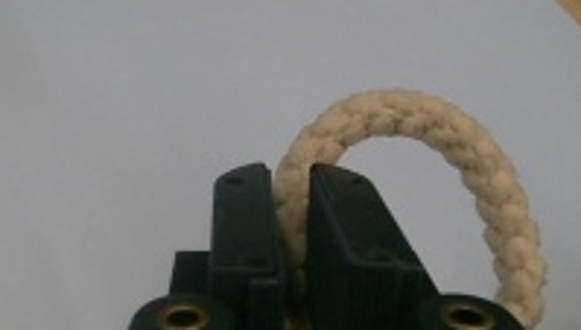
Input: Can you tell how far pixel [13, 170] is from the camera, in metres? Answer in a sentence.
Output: The range from the camera to pixel [13, 170] is 0.268m.
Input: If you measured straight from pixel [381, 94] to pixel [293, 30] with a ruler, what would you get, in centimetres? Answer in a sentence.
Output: Taking depth into account, pixel [381, 94] and pixel [293, 30] are 27.6cm apart.
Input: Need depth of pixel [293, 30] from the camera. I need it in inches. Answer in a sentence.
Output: Pixel [293, 30] has a depth from the camera of 14.3in.
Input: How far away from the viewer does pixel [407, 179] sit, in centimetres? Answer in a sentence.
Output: The camera is separated from pixel [407, 179] by 31.6cm.
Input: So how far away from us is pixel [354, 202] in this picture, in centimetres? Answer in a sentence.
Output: Looking through the camera, pixel [354, 202] is about 8.5cm away.
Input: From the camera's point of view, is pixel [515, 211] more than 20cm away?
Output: no
